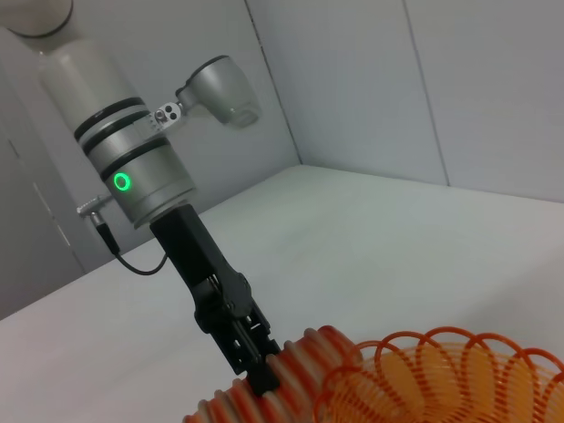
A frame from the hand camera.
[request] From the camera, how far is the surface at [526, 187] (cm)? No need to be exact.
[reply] approx. 60 centimetres
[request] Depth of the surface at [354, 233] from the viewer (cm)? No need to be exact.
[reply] approx. 69 centimetres
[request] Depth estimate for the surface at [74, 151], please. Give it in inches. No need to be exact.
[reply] approx. 36 inches
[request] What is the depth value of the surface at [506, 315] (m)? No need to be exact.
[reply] approx. 0.45 metres
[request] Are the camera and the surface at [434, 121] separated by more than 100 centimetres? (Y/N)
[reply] N
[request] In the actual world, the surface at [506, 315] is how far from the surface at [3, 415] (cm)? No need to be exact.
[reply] approx. 52 centimetres
